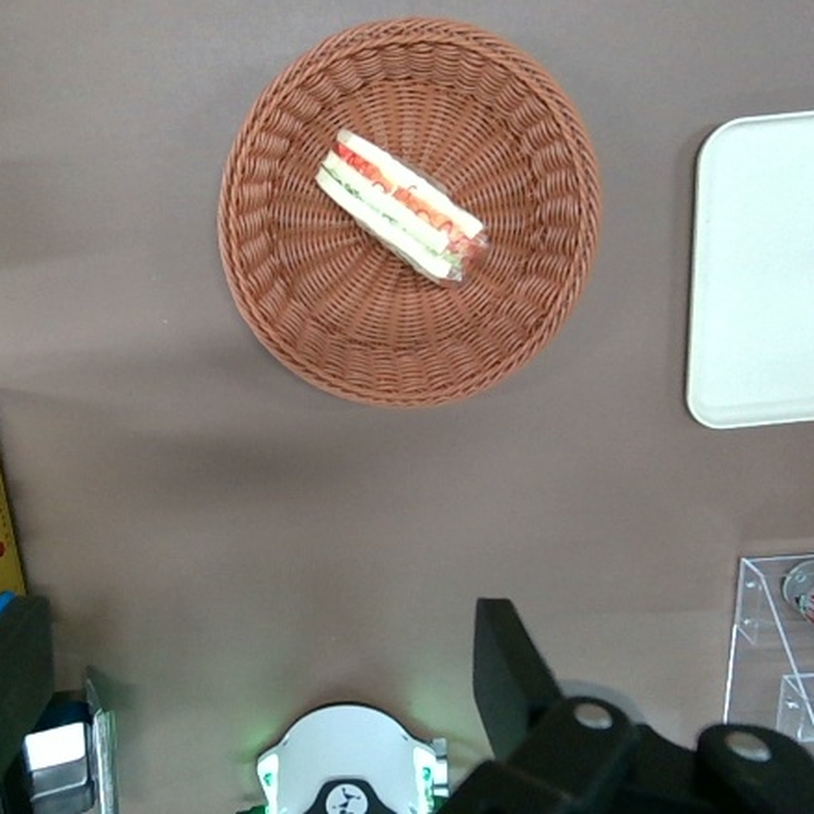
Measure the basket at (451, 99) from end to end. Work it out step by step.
Real size ≈ 29.0 cm
Endpoints: (409, 19), (409, 405)
Size in the image = 405 − 19 = 386 px
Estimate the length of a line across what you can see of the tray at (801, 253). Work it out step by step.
Real size ≈ 26.5 cm
Endpoints: (799, 114), (799, 419)
Size in the image = 419 − 114 = 305 px
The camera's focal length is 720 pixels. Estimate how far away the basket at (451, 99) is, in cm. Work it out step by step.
Depth = focal length × real size / size in the image = 720 × 29.0 / 386 = 54.1 cm
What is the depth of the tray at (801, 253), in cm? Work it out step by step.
Depth = focal length × real size / size in the image = 720 × 26.5 / 305 = 62.6 cm
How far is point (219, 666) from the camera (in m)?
0.735
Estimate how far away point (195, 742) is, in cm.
76.3
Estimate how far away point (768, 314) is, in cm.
62.4
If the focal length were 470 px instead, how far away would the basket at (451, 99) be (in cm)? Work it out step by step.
Depth = focal length × real size / size in the image = 470 × 29.0 / 386 = 35.3 cm
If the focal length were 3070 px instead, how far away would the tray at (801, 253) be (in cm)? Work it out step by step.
Depth = focal length × real size / size in the image = 3070 × 26.5 / 305 = 266.7 cm
